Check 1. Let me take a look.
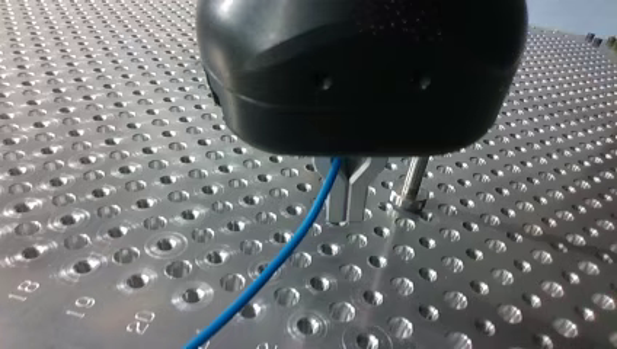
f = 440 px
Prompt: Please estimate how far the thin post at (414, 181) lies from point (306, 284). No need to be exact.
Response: approximately 8 centimeters

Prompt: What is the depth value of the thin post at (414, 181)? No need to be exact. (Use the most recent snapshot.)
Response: approximately 21 centimeters

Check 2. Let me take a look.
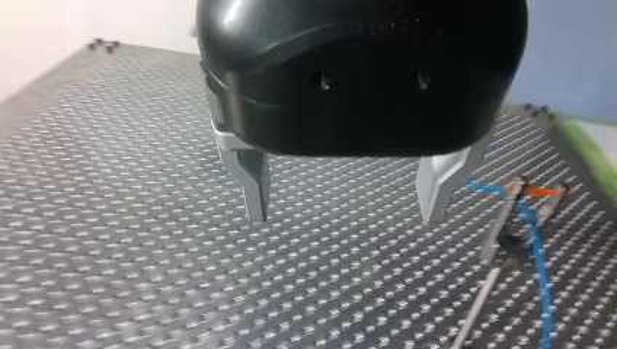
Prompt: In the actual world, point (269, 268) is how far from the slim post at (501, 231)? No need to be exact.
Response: approximately 21 centimeters

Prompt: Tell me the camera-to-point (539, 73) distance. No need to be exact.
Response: approximately 85 centimeters

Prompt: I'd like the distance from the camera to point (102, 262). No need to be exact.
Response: approximately 38 centimeters

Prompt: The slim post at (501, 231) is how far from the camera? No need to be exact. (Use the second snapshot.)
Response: approximately 27 centimeters

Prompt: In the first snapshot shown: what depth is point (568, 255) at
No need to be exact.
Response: approximately 20 centimeters

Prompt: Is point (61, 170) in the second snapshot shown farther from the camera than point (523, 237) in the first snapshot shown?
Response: yep

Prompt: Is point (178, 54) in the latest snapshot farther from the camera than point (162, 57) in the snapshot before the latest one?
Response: yep

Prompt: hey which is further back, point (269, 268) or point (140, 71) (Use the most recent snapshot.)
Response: point (140, 71)

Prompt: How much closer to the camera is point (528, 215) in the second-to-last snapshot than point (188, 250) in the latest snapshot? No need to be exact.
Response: 18 centimeters

